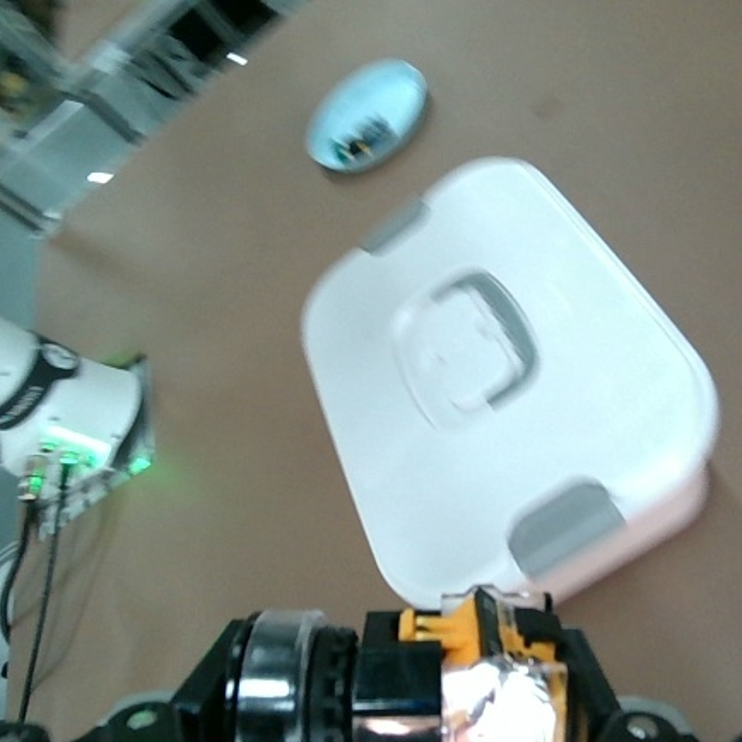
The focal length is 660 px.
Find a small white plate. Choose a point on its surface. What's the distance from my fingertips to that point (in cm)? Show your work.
Where the fingertips would meet: at (411, 654), depth ≈ 16.4 cm
Small white plate: at (370, 115), depth ≈ 91.3 cm
Forward = object depth − fingertip depth = 91.3 − 16.4 = 74.9 cm
Right of the fingertips ≈ -10.7 cm
Down from the fingertips ≈ -47.2 cm
Straight-line distance = √(forward² + right² + down²) = √(74.9² + (-10.7)² + (-47.2)²) = 89.2 cm
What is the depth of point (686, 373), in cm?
37.7
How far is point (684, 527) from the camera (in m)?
0.493
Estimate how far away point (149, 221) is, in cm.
111.9
